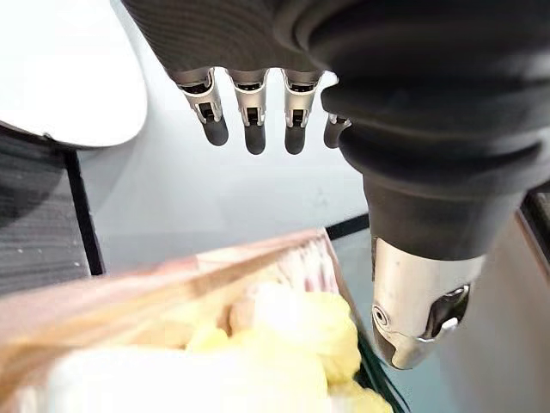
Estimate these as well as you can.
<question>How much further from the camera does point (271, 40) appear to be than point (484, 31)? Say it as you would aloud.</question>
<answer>three centimetres</answer>
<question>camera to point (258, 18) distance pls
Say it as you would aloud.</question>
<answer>six centimetres</answer>
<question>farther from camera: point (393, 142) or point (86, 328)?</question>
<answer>point (86, 328)</answer>
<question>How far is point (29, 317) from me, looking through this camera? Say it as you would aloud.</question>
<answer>thirteen centimetres</answer>
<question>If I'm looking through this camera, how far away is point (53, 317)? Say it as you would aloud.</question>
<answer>thirteen centimetres</answer>
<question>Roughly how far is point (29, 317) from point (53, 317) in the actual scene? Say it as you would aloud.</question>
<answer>one centimetre</answer>
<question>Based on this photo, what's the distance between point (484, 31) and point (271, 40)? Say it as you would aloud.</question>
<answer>five centimetres</answer>
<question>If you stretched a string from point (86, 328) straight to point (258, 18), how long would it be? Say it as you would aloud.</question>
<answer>sixteen centimetres</answer>
